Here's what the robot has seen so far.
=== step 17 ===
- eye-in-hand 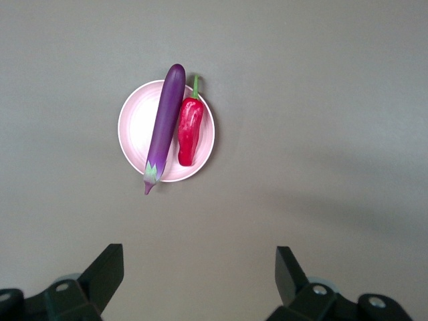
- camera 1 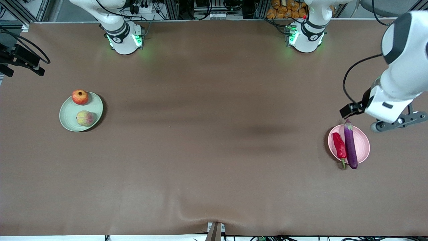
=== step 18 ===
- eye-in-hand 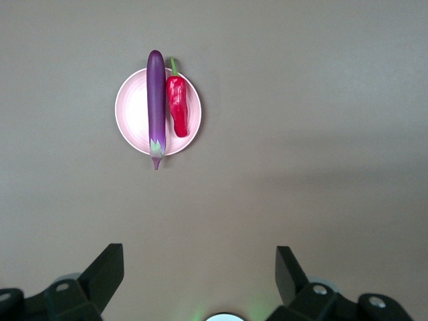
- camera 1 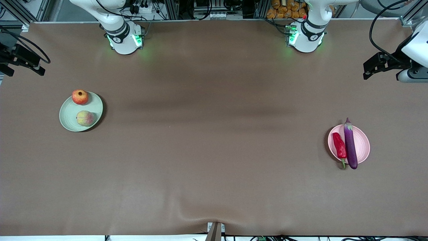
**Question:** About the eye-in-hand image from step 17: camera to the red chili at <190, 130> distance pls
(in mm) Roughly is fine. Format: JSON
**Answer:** {"result_mm": 470}

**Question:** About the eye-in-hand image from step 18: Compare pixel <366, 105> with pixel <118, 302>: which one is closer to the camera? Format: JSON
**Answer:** {"result": "pixel <366, 105>"}

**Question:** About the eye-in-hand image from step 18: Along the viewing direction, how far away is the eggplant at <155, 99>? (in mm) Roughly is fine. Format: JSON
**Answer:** {"result_mm": 545}

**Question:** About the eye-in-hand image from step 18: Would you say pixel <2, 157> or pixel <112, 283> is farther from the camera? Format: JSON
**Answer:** {"result": "pixel <2, 157>"}

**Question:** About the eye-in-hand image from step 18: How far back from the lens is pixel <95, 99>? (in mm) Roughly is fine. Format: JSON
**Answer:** {"result_mm": 611}

